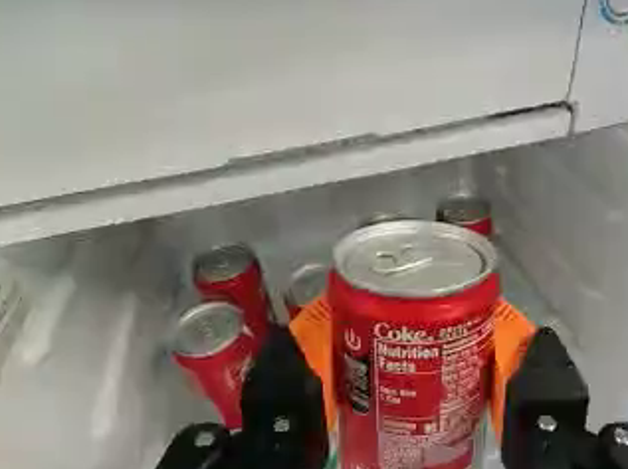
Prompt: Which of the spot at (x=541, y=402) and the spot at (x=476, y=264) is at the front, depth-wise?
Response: the spot at (x=541, y=402)

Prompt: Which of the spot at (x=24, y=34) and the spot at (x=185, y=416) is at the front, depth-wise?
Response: the spot at (x=24, y=34)

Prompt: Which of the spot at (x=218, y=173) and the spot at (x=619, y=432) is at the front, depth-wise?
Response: the spot at (x=619, y=432)

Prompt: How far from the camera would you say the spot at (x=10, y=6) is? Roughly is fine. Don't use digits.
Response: twenty-one centimetres

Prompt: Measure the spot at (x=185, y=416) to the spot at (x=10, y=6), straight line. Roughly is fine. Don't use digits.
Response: thirty-six centimetres

